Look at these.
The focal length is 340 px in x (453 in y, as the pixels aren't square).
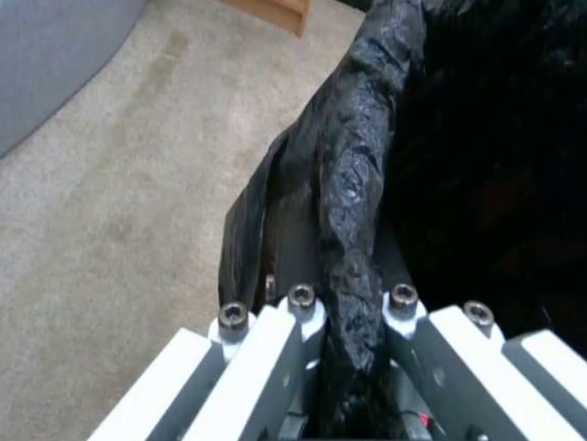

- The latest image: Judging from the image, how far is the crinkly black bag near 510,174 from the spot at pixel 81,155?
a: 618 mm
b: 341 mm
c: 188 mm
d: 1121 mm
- a
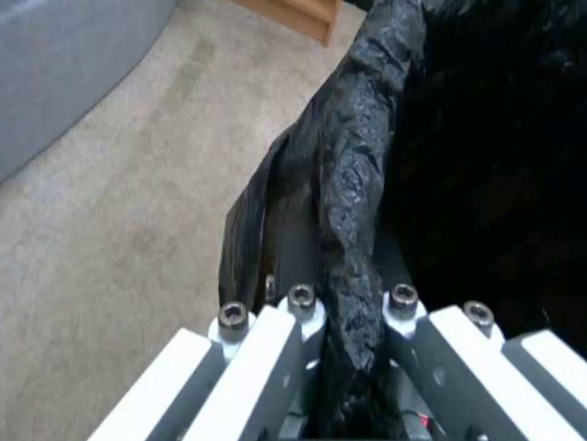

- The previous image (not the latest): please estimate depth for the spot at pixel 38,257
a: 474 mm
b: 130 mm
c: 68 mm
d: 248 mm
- a
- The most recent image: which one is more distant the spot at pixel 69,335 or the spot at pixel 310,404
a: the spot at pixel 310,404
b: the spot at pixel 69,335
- b
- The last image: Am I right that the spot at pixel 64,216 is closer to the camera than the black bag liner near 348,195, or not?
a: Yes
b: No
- b
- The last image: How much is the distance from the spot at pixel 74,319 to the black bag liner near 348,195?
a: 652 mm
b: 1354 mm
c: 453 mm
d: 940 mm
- c
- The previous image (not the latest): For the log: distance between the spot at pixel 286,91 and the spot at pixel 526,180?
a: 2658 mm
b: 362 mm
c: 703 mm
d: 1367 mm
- c
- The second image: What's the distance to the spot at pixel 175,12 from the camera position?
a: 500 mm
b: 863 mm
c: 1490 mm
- b
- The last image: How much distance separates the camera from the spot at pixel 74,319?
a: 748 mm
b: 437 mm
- b
